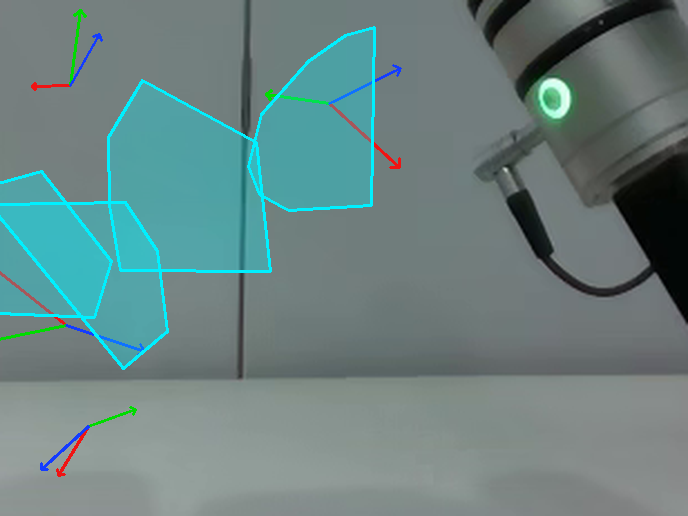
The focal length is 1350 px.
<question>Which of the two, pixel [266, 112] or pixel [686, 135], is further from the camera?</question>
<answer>pixel [266, 112]</answer>
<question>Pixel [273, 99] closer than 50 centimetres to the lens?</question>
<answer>no</answer>
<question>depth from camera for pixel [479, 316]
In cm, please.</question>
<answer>93.9 centimetres</answer>
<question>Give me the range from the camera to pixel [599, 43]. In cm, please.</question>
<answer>49.6 centimetres</answer>
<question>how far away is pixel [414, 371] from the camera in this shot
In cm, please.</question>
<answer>93.7 centimetres</answer>
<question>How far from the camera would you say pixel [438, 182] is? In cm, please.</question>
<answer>90.9 centimetres</answer>
